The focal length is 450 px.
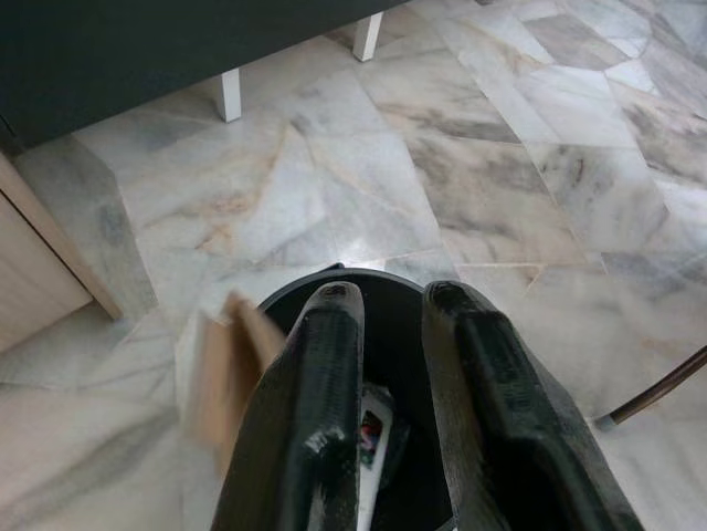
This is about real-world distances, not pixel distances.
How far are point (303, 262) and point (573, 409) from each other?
2.457ft

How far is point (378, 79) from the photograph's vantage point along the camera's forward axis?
41.02 inches

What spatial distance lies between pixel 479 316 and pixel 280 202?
799 mm

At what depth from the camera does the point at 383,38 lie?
111.0cm

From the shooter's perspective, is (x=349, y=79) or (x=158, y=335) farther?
(x=349, y=79)

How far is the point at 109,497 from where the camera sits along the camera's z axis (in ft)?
1.949

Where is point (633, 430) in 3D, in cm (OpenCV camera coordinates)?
(47.8, 28.7, 76.6)

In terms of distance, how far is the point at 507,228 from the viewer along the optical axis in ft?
2.994

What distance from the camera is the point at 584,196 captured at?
3.303 feet

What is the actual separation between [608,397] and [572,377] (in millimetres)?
71

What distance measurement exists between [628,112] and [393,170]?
2.380 ft

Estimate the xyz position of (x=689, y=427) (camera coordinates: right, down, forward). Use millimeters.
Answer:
(588, 288, 784)

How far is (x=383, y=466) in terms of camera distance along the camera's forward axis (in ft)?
1.853

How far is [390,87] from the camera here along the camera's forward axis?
1038mm

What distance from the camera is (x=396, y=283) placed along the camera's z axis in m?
0.499

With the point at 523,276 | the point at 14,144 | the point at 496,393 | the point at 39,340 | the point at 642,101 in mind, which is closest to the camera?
the point at 496,393

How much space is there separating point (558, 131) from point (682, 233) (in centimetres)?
36.6

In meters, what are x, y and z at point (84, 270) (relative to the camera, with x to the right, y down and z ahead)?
(-0.337, 0.008, 0.553)

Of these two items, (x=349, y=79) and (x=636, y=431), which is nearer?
(x=636, y=431)

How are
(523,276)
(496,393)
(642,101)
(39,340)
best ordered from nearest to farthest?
(496,393)
(39,340)
(523,276)
(642,101)

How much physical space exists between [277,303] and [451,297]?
41.2 cm

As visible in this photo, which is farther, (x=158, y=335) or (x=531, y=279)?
(x=531, y=279)

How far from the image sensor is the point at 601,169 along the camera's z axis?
1059 mm
